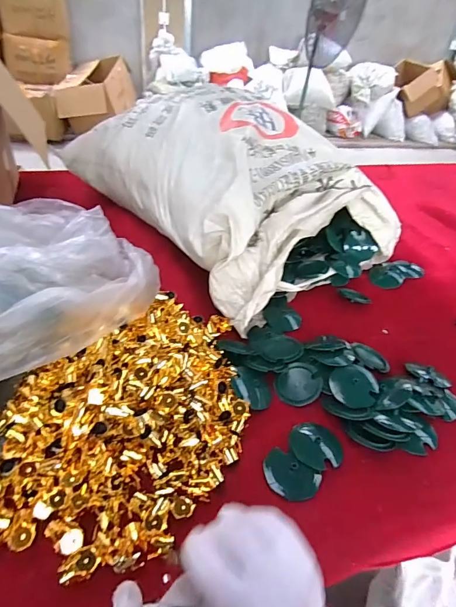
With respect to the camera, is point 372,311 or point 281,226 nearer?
point 281,226

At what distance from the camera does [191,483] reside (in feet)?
1.55

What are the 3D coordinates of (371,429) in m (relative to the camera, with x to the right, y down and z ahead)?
(0.210, 0.184, 0.551)

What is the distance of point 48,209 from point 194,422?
20.07 inches

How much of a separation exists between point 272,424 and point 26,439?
0.34m

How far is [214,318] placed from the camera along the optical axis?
0.72m

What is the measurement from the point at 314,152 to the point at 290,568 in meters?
0.82

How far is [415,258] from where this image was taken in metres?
1.02

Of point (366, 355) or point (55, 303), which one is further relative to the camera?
point (366, 355)

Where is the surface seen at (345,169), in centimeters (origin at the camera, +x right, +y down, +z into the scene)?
(25.9, -29.5, 82.7)

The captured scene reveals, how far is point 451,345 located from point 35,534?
779 mm

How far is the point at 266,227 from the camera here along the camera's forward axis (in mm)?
724

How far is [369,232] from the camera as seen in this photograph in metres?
0.87

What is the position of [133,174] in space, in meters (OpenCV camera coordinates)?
(-0.223, -0.305, 0.892)

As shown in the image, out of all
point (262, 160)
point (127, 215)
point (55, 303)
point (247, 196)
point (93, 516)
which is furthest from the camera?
point (127, 215)

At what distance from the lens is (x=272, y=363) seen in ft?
2.13

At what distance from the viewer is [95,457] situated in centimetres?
47.8

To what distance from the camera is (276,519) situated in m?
0.33

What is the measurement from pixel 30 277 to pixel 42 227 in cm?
9.7

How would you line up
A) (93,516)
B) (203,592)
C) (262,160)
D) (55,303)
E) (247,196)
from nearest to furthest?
(203,592), (93,516), (55,303), (247,196), (262,160)

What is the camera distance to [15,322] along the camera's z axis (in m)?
0.47

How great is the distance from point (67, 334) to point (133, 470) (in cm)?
20.6
